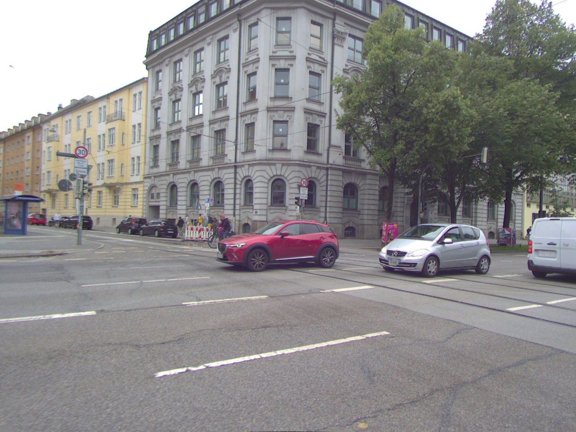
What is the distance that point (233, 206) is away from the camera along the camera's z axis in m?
31.1

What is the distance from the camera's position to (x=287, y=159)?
29.0 metres

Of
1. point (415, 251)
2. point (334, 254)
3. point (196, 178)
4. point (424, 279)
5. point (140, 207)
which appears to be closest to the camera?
point (424, 279)

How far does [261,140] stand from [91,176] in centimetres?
3357

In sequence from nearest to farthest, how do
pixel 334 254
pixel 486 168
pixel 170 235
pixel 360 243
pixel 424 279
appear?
1. pixel 424 279
2. pixel 334 254
3. pixel 360 243
4. pixel 170 235
5. pixel 486 168

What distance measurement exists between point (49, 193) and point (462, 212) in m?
63.6

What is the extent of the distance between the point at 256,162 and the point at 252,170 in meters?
0.78

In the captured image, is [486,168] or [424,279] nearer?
[424,279]

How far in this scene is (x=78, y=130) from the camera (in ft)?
176

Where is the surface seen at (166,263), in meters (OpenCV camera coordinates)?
(-3.72, 1.41, 10.87)

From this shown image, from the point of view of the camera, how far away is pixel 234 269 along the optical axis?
9799mm

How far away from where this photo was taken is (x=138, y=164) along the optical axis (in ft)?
140

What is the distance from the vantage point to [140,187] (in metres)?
42.4

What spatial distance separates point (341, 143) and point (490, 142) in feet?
38.7

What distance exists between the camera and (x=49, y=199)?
60246 millimetres

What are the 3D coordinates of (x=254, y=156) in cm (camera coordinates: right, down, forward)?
(-275, -471, 2932)

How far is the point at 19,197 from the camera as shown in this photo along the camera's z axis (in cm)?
2388

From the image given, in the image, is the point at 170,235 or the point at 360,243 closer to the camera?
the point at 360,243

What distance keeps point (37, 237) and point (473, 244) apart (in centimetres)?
2092

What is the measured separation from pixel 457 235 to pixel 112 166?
4452 centimetres

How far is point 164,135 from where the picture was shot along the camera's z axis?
38758 millimetres

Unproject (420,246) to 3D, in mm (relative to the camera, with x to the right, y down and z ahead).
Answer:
(3939, 882, 10493)

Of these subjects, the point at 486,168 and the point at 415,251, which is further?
the point at 486,168
